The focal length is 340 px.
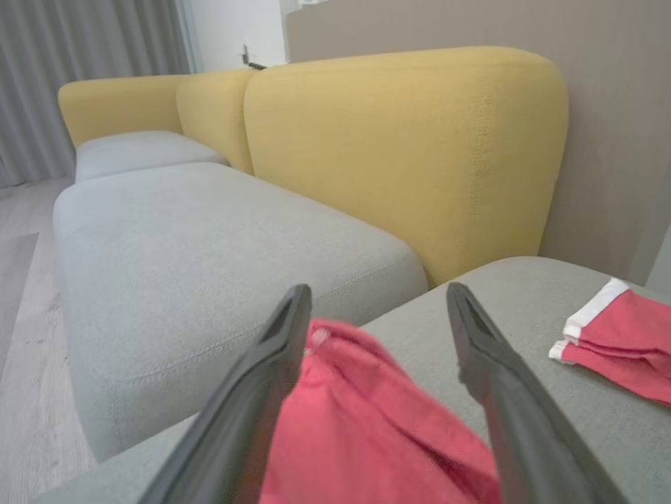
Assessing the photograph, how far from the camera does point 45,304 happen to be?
119.7 cm

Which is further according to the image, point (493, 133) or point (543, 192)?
point (543, 192)

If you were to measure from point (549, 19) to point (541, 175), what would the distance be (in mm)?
323

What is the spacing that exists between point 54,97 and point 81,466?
9.898ft

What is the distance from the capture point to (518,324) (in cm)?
36.5

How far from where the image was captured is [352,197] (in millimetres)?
881

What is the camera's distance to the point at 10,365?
940mm

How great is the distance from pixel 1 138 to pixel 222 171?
2550 mm

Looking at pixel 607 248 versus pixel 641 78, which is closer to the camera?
pixel 641 78

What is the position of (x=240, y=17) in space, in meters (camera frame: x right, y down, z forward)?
(-0.516, -1.277, 1.954)

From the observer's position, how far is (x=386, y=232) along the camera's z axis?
722 millimetres

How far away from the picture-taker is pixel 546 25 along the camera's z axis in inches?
26.03

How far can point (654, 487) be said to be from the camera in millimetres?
193

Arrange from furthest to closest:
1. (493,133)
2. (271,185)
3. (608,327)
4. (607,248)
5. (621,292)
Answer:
(271,185), (607,248), (493,133), (621,292), (608,327)

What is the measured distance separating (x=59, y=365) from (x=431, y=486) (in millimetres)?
1098

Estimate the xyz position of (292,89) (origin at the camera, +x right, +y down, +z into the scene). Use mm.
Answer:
(-124, -480, 1047)

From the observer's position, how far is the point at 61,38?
2.621 m

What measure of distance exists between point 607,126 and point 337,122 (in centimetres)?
58.6

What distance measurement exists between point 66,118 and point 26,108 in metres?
0.790

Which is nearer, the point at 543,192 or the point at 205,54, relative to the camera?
the point at 543,192

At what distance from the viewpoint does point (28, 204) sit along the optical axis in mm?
2258

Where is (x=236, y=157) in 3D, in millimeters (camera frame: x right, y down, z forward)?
(-427, -411, 1571)

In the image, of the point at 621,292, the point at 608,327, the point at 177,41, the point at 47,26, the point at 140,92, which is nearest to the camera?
the point at 608,327
